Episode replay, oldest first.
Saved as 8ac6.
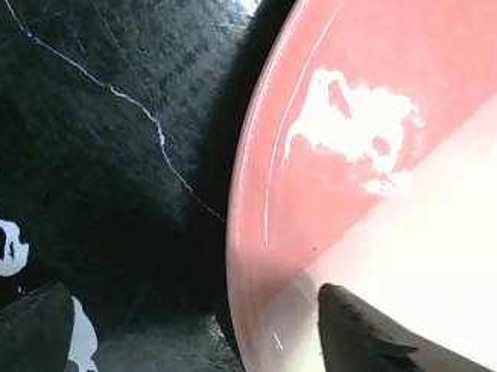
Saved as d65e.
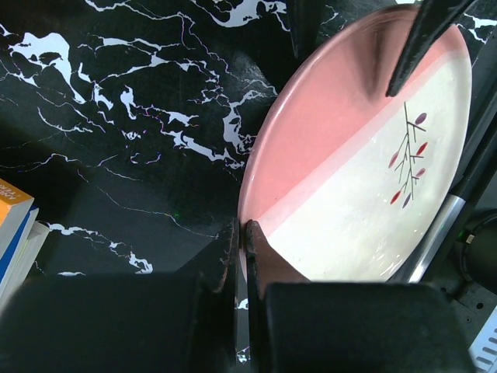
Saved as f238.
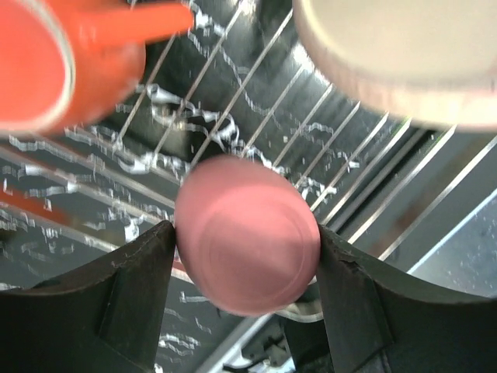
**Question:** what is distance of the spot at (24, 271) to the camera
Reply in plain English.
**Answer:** The depth is 0.304 metres.

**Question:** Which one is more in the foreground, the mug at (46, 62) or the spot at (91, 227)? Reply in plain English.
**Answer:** The nearer one is the mug at (46, 62).

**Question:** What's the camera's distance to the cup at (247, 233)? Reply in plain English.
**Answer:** That's 0.116 metres.

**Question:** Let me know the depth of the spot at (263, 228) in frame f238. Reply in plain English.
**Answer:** Maybe 0.117 metres.

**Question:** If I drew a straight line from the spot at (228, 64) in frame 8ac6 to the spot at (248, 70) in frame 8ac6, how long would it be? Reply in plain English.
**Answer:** It comes to 0.005 metres.

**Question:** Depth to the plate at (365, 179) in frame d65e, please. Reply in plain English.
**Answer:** It's about 0.193 metres away.

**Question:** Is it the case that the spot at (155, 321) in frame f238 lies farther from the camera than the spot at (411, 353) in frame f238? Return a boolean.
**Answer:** True

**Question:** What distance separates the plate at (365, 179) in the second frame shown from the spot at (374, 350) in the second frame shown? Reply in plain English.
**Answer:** approx 0.176 metres

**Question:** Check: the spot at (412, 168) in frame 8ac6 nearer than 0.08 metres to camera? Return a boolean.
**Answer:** False

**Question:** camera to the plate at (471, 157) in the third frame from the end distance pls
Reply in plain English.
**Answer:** Estimated at 0.163 metres.

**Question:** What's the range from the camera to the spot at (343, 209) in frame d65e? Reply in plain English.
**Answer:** About 0.191 metres.

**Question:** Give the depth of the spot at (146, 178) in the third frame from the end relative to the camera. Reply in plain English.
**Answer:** 0.147 metres or so.

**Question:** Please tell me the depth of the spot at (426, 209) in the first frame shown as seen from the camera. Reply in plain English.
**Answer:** The camera is 0.162 metres from the spot at (426, 209) in the first frame shown.

